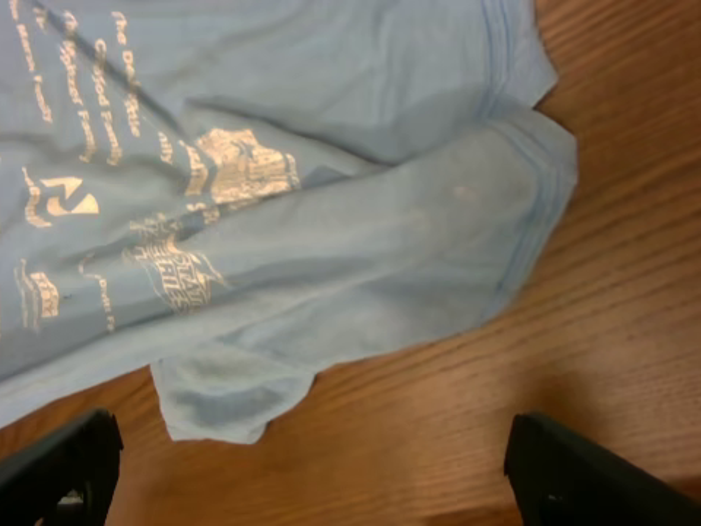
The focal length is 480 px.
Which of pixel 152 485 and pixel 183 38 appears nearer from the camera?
pixel 183 38

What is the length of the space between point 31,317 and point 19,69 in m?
0.201

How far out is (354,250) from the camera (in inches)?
11.67

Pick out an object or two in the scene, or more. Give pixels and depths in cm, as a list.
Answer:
- wooden table (668, 219): 24.8 cm

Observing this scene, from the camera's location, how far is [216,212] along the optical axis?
313 millimetres

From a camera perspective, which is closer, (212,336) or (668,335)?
(668,335)

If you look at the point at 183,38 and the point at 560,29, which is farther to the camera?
the point at 183,38

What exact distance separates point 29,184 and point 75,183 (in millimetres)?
47

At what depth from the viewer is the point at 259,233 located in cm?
31.0

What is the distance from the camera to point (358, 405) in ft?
1.105

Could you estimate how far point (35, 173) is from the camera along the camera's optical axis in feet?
1.126

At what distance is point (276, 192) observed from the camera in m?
0.297

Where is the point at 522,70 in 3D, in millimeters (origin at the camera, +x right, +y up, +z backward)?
(85, 95, -241)

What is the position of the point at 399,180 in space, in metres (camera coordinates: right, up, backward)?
(0.027, 0.047, -0.275)

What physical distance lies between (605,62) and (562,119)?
1.17 inches

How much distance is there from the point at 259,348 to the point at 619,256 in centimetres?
23.1

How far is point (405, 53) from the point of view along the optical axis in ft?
0.829

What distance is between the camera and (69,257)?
0.354 metres
